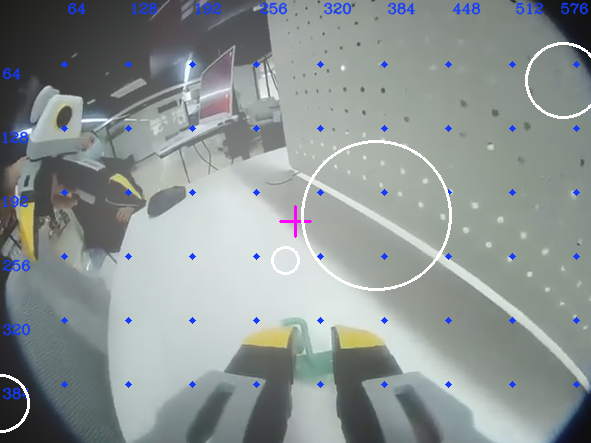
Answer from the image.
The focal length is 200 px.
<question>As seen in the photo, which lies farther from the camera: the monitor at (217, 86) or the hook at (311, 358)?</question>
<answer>monitor</answer>
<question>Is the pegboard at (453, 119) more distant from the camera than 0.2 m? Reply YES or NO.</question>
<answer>NO</answer>
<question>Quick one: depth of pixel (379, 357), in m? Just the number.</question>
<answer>0.065</answer>
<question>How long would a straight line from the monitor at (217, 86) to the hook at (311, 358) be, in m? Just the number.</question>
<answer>0.767</answer>
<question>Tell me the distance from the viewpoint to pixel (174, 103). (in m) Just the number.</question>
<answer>4.416</answer>
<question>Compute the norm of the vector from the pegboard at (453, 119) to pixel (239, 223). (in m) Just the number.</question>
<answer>0.272</answer>
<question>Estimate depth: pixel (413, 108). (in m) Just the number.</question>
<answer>0.130</answer>
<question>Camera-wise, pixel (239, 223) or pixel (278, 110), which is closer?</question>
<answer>pixel (239, 223)</answer>
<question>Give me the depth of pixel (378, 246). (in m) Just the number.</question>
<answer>0.203</answer>
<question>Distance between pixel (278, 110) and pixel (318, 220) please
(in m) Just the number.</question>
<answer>2.714</answer>
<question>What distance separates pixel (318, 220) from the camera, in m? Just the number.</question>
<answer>0.256</answer>
